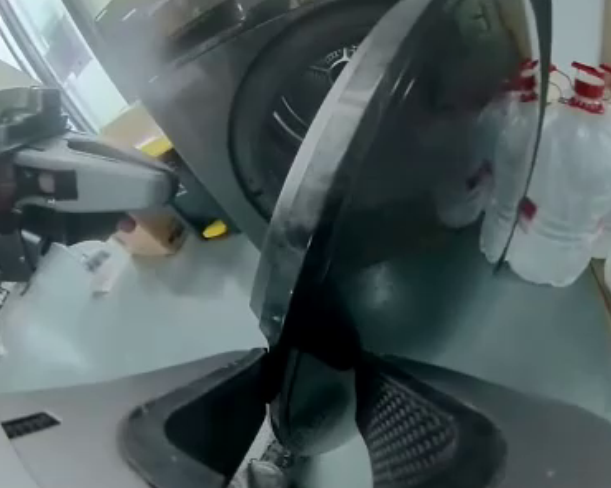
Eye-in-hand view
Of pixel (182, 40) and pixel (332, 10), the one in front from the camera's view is pixel (332, 10).
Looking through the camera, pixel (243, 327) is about 84.7 cm away.
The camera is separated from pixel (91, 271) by 133.3 cm.
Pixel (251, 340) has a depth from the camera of 80.7 cm.
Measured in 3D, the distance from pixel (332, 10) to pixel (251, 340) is 86.2 cm.
